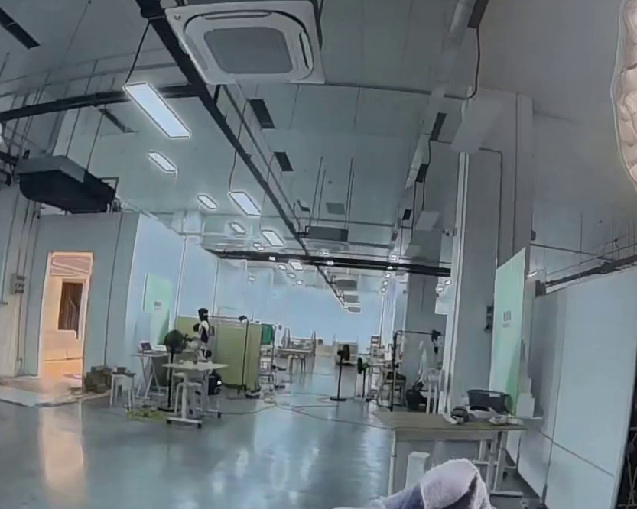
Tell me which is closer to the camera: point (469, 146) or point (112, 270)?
point (469, 146)

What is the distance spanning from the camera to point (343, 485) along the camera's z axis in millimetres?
3317

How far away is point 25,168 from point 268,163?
401.7 cm

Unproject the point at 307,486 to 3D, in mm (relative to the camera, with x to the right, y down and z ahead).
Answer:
(-145, 1903, 3269)

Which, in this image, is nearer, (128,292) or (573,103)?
(573,103)

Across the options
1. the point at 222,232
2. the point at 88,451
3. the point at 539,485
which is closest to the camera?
the point at 539,485

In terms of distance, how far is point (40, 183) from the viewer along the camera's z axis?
20.013 ft

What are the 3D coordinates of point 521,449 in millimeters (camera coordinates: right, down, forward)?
(1889, 1799, 3478)

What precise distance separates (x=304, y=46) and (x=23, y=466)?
3997 millimetres

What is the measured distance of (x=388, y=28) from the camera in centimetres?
509.8

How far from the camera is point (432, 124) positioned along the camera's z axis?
5.977 meters

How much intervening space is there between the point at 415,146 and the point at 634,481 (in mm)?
6096

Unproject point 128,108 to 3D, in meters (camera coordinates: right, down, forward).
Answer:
(-3.021, -2.399, 6.441)

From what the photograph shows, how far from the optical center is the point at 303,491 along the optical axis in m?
3.118

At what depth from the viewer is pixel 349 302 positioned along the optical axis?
285.63 inches

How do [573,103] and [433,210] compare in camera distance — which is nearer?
[573,103]

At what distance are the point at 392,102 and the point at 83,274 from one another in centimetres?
573.2

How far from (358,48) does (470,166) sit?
2273mm

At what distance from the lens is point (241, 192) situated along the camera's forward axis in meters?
7.525

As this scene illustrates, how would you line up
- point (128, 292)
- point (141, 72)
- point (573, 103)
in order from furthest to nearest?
point (128, 292) > point (573, 103) > point (141, 72)

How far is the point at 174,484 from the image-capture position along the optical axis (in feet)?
10.047

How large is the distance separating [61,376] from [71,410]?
1773 millimetres

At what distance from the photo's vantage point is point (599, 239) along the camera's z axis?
19.460 ft
